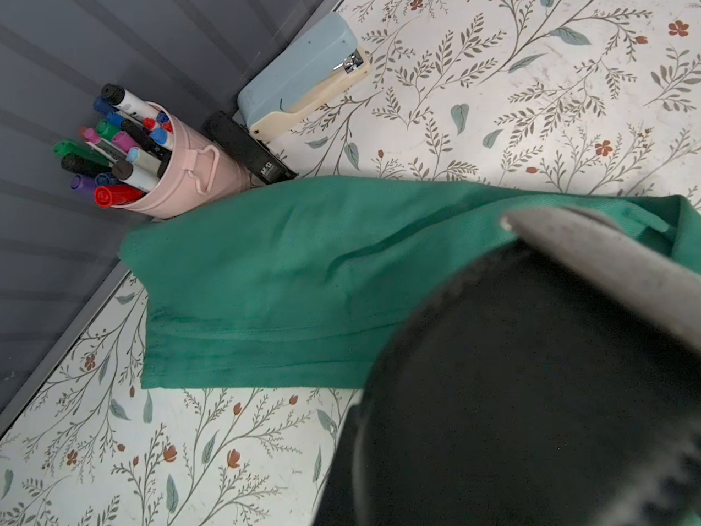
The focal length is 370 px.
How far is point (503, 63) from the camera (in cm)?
38.1
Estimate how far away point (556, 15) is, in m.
0.378
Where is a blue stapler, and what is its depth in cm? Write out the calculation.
Location: (323, 63)
Endpoints: (244, 119), (355, 38)
Span in the image = sqrt((355 - 244)^2 + (119 - 38)^2) = 137 px
Real span: about 14.1 cm
Depth = focal length * real span / span in the image = 370 * 14.1 / 137 = 38.1 cm
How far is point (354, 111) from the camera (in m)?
0.412
